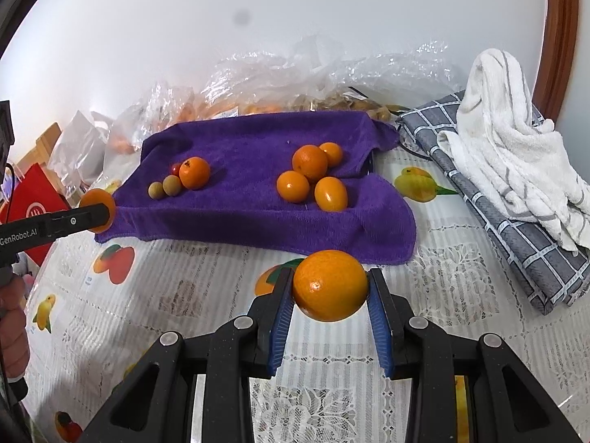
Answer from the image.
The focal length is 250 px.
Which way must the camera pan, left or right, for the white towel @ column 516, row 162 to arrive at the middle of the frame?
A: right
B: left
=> A
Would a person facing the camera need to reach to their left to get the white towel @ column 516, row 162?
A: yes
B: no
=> A
